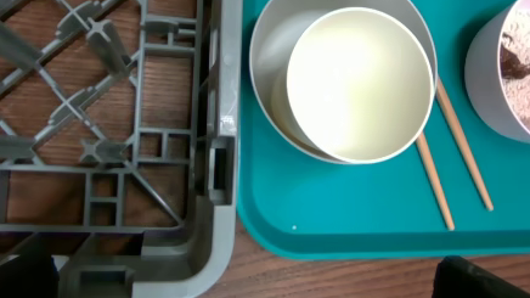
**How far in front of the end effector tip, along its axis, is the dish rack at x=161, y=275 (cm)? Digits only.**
5.3

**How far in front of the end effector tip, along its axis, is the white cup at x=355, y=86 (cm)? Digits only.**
11.4

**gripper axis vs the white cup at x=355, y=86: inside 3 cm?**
no

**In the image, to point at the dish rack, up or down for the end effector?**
down

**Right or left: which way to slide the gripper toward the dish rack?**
left

